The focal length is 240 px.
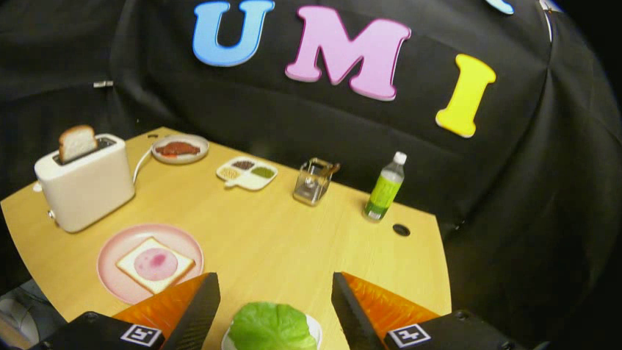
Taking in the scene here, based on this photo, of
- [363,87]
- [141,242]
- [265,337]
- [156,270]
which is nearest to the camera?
[265,337]

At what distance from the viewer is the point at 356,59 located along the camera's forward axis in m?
0.626

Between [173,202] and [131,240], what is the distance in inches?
7.06

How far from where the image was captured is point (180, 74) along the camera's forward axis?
77.4 centimetres

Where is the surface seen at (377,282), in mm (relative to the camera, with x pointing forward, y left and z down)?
(423, -139, 242)

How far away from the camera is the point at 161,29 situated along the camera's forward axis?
2.225 feet

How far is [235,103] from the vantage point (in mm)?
787

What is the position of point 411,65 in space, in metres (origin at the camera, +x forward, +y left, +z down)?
(0.596, -0.304, -0.364)

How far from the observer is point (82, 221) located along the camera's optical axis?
12.43 inches

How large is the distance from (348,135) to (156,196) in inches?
23.45

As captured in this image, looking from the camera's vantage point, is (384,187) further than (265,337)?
Yes

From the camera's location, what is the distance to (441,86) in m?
0.602

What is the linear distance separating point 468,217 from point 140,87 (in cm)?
156.2

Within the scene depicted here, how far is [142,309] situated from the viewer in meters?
0.075

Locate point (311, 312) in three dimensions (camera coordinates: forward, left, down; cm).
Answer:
(33.6, -0.7, 25.9)

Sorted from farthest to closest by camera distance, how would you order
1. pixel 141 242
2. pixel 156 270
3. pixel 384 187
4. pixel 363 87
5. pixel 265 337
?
1. pixel 363 87
2. pixel 384 187
3. pixel 141 242
4. pixel 156 270
5. pixel 265 337

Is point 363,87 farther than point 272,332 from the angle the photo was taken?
Yes

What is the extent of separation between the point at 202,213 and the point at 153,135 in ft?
1.914

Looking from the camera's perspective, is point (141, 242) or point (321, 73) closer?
point (141, 242)

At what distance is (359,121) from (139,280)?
2.368 feet

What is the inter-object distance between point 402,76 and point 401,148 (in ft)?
0.847

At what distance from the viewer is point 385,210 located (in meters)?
0.582

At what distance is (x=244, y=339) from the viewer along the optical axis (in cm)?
24.5
